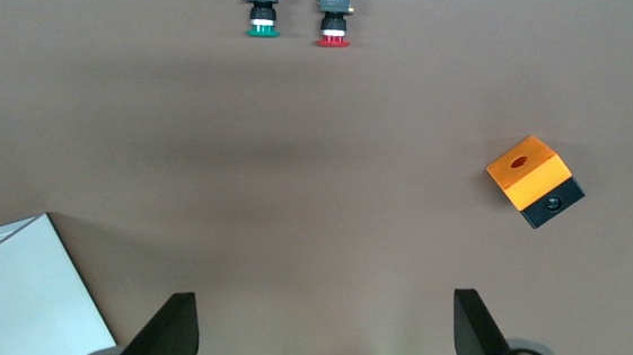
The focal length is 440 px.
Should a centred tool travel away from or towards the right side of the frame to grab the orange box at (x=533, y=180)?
towards
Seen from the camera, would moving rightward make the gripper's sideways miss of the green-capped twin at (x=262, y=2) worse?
yes
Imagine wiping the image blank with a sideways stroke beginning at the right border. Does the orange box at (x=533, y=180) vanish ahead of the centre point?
yes
